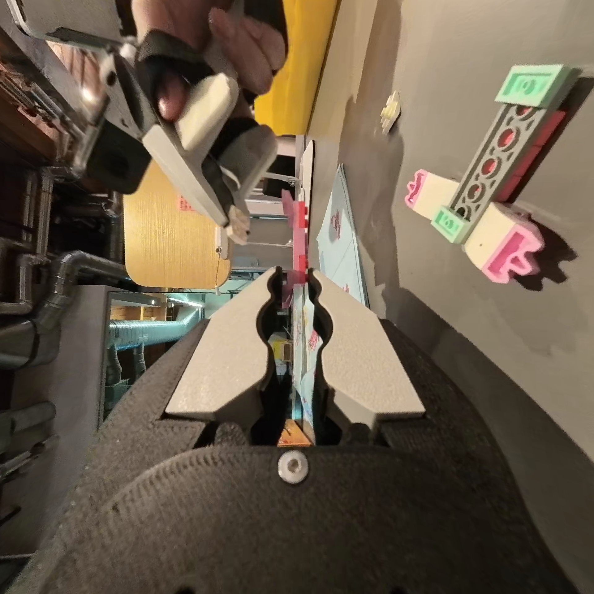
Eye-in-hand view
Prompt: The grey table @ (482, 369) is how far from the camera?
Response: 92 mm

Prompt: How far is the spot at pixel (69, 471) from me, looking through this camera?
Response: 2411 mm

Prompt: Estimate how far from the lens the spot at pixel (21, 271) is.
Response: 2139 mm

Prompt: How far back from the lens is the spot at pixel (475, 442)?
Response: 58 mm

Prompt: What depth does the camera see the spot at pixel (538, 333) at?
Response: 74 mm

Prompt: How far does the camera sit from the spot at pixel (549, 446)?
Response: 70 mm

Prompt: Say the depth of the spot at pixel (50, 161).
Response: 2465 mm

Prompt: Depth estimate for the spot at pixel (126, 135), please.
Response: 205 mm

